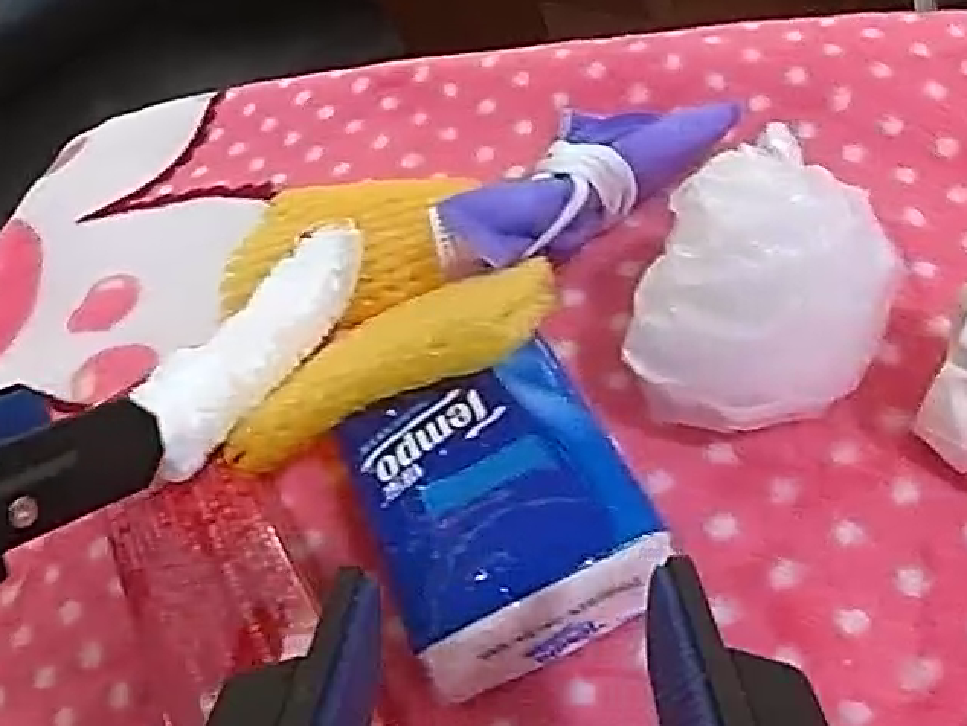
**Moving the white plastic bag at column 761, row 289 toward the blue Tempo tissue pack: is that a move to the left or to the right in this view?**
Left

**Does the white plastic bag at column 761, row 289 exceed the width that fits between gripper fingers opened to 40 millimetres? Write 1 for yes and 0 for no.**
1

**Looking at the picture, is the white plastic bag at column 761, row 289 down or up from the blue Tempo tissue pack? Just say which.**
Up

